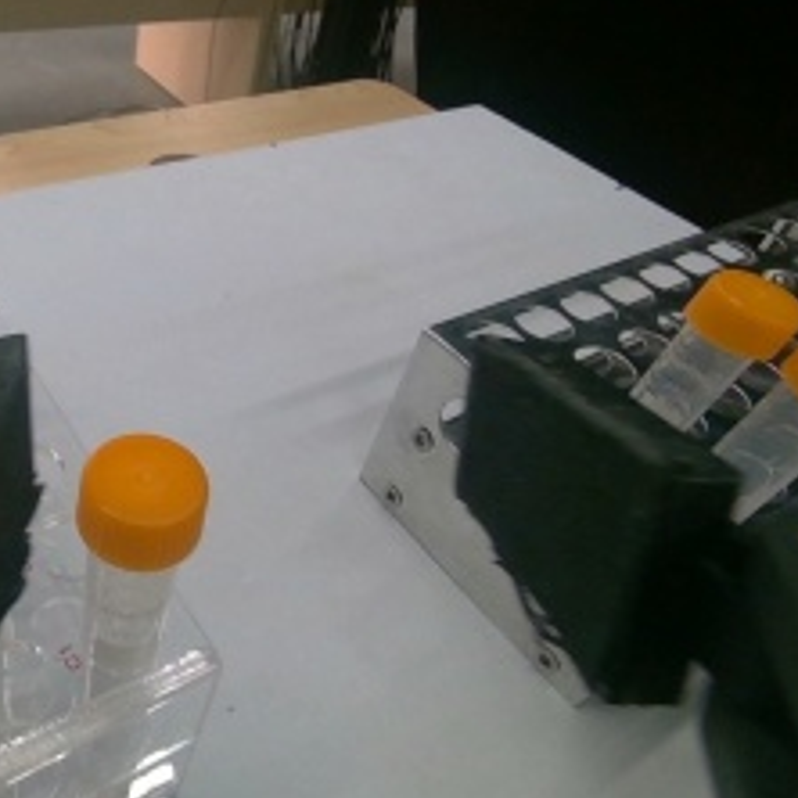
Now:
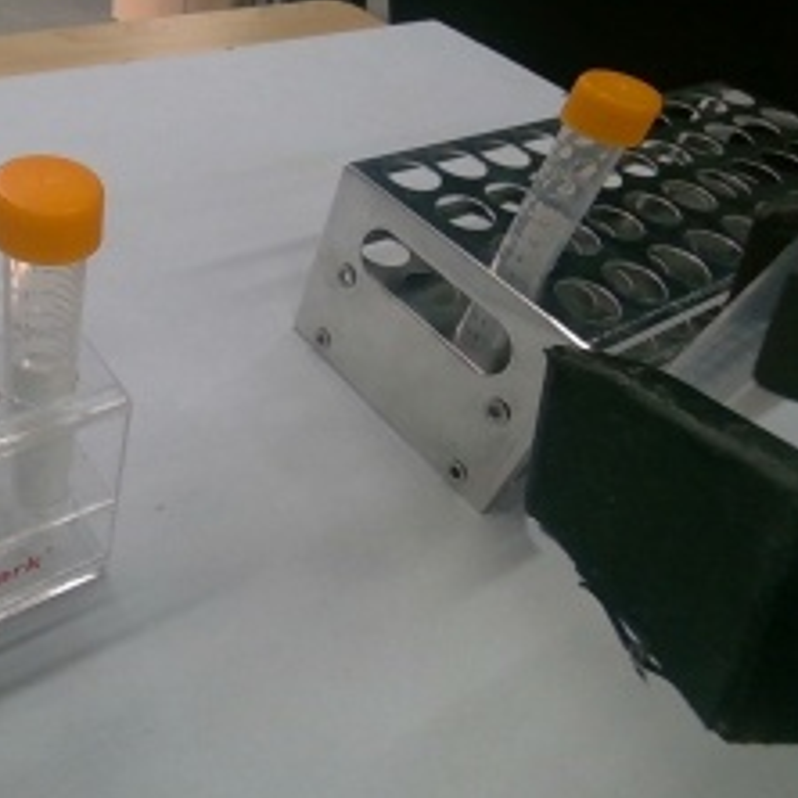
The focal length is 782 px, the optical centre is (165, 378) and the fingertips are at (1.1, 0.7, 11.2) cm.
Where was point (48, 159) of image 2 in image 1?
[144, 441]
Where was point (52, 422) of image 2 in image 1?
[135, 698]
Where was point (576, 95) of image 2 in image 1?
[707, 296]
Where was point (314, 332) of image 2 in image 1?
[383, 488]
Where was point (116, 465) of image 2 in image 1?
[197, 714]
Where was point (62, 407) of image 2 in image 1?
[143, 680]
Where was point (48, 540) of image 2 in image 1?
[121, 789]
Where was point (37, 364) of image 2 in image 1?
[121, 641]
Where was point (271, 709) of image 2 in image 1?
out of view
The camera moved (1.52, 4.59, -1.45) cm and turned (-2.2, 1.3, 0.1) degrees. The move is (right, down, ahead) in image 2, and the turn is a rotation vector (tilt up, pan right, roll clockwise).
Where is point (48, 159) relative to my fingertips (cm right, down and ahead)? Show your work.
Match in image 1: (144, 441)
Lens distortion: small
Corrected for the turn = (144, 441) rotated by (2.2, -1.3, -0.1) degrees = (126, 411)
Shift in y = 411 - 159 = 252 px
Pixels from centre = 411 - 378 = 33 px
Depth = (focal length * move down - pixels from centre * move ahead) / shift = (782 * 4.59 - 33 * (-1.45)) / 252 = (3589.38 - (-47.85)) / 252 = 3637.23 / 252 = 14.4 cm
Right of the camera = (x - centre x) * depth / focal length = (48 - 165) * 14.4 / 782 = -2.2 cm
Down from the camera = (y - centre y) * depth / focal length = (159 - 378) * 14.4 / 782 = -4.0 cm
From the fingertips = (right, down, depth) - fingertips = (-2.2, -4.0, 14.4) - (1.1, 0.7, 11.2) = (-3.3, -4.7, 3.2) cm
If I closed now, would that point be between the fingertips? no
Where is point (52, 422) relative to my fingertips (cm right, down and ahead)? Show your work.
Match in image 1: (135, 698)
Lens distortion: small
Corrected for the turn = (135, 698) rotated by (2.2, -1.3, -0.1) degrees = (118, 664)
Shift in y = 664 - 422 = 242 px
Pixels from centre = 664 - 378 = 286 px
Depth = (focal length * move down - pixels from centre * move ahead) / shift = (782 * 4.59 - 286 * (-1.45)) / 242 = (3589.38 - (-414.7)) / 242 = 4004.08 / 242 = 16.5 cm
Right of the camera = (x - centre x) * depth / focal length = (52 - 165) * 16.5 / 782 = -2.4 cm
Down from the camera = (y - centre y) * depth / focal length = (422 - 378) * 16.5 / 782 = 0.9 cm
From the fingertips = (right, down, depth) - fingertips = (-2.4, 0.9, 16.5) - (1.1, 0.7, 11.2) = (-3.5, 0.2, 5.3) cm
If I closed now, would that point be between the fingertips? no
